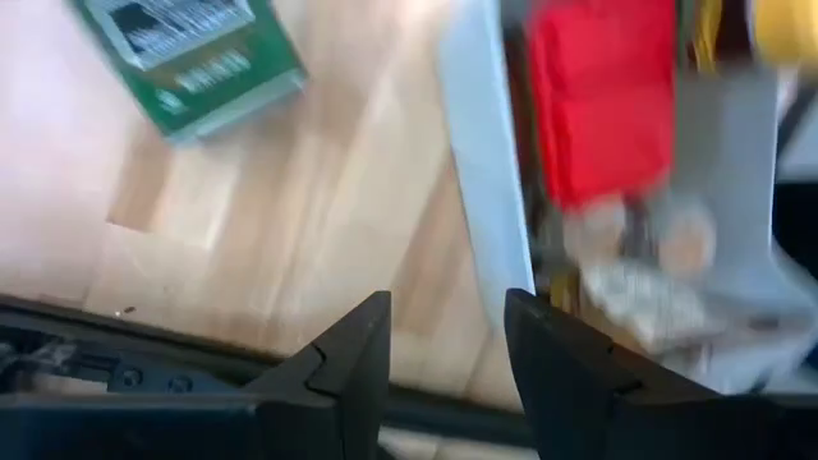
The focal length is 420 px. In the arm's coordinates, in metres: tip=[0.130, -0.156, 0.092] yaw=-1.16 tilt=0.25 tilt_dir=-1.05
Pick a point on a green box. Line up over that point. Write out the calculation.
Green box: pixel (192, 51)
Spot straight below the gripper: (381, 208)
Gap right in the image: about -0.070 m
Gap up in the image: about 0.068 m
Image right, in the arm's axes = (cos(yaw), sin(yaw)) = (cos(-1.16), sin(-1.16)) = (0.399, -0.917)
Image up, in the arm's axes = (-sin(yaw), cos(yaw)) = (0.917, 0.399)
Move = gap right * image right + gap up * image up = -0.070 * (0.399, -0.917) + 0.068 * (0.917, 0.399) = (0.034, 0.091) m
Goal = tip + move = (0.130, -0.156) + (0.034, 0.091) = (0.164, -0.065) m
Distance to move = sqrt(0.034^2 + 0.091^2) = 0.097 m
Lined up already (within 0.02 m)? 0.097 >= 0.02, so no
